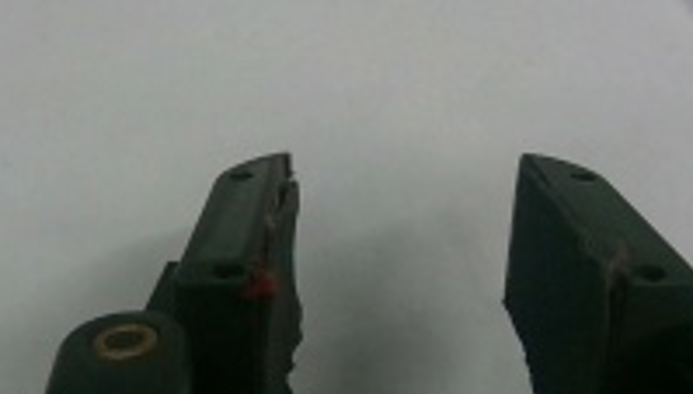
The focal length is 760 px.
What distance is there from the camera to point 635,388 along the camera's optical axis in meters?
0.074

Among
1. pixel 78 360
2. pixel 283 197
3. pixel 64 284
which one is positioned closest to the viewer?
pixel 78 360

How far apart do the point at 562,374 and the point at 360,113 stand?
0.250ft

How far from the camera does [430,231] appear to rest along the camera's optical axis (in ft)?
0.443

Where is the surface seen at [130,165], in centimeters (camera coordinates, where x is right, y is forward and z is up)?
(-4.0, 13.9, 0.6)

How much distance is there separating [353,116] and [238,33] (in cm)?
3.1

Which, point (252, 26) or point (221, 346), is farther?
point (252, 26)

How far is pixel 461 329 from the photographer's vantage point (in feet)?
0.416

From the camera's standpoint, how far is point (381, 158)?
14.2cm

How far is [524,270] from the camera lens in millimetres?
96

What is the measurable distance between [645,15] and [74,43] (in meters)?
0.119

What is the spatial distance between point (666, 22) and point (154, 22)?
0.107 meters

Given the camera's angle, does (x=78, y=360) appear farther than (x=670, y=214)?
No

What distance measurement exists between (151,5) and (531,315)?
0.106 metres

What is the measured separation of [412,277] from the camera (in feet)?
0.429

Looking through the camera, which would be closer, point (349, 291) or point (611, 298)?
point (611, 298)

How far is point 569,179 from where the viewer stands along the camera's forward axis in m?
0.092

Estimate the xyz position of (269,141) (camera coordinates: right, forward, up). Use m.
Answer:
(-0.015, 0.143, 0.011)

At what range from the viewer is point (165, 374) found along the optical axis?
0.213 ft

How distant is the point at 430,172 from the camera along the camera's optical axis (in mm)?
141

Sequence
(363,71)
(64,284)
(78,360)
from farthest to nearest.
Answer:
(363,71) → (64,284) → (78,360)

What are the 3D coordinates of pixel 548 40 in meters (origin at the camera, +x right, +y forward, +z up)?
(0.042, 0.156, 0.032)

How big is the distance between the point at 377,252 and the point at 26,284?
61 mm
